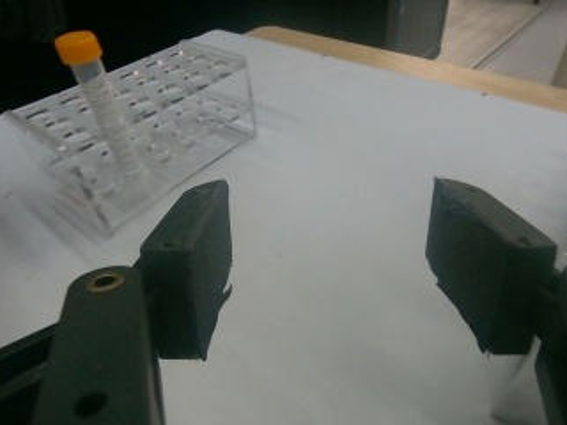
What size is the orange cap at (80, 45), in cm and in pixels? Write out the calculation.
Real size ≈ 2.1 cm
Endpoints: (59, 53), (96, 41)
Size in pixels = √((96 - 59)² + (53 - 41)²) = 39 px
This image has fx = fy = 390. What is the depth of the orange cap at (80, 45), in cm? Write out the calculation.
Depth = focal length · real size / size in pixels = 390 · 2.1 / 39 = 21.0 cm
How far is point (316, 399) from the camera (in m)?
0.181
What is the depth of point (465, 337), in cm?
20.0
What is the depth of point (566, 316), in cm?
6.7
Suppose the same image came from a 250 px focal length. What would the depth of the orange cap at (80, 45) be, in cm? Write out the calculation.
Depth = focal length · real size / size in pixels = 250 · 2.1 / 39 = 13.5 cm
